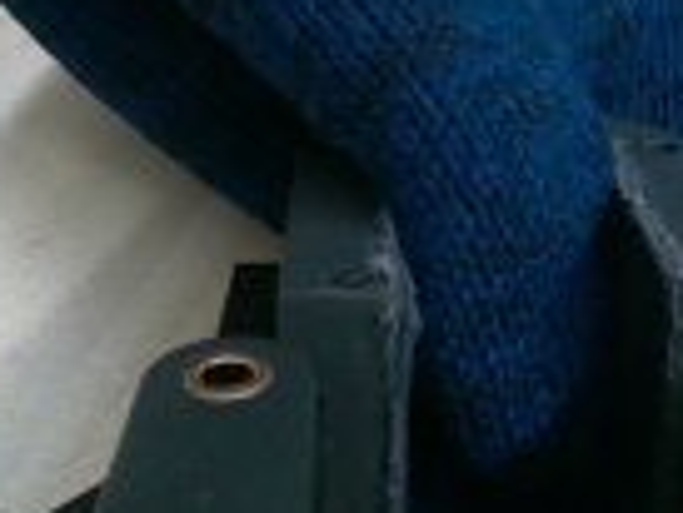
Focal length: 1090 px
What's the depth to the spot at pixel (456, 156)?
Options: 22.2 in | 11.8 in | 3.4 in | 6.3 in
3.4 in

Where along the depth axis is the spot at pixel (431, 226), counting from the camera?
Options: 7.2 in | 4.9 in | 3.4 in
3.4 in

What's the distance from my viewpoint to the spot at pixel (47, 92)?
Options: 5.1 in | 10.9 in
5.1 in

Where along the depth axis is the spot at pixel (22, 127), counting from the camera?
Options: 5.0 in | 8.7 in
5.0 in

